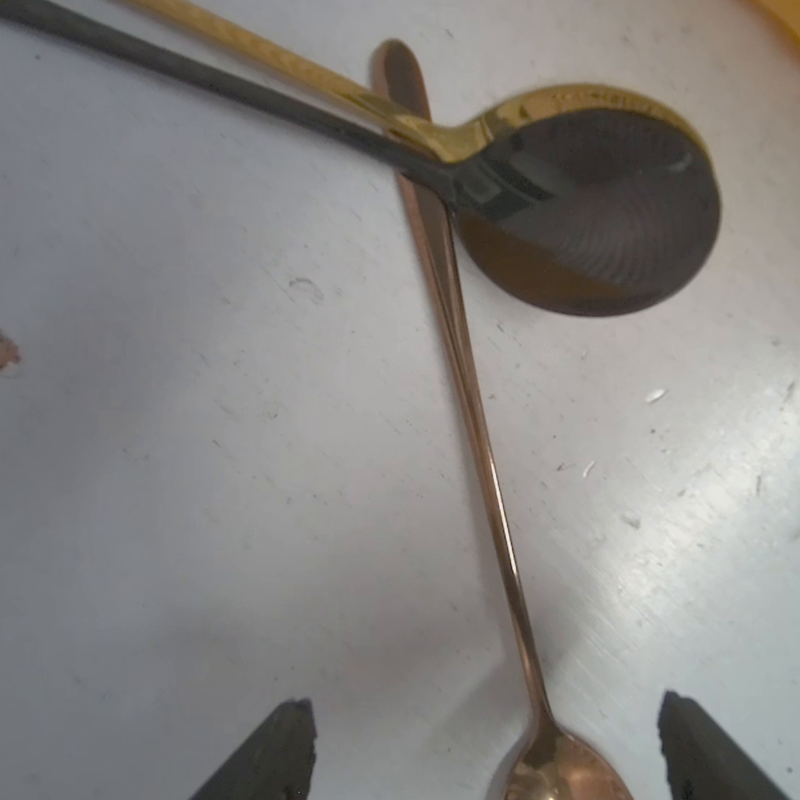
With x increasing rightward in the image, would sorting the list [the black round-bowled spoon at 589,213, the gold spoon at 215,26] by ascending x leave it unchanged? no
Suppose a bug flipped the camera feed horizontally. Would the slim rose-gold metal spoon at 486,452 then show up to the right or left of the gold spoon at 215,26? left
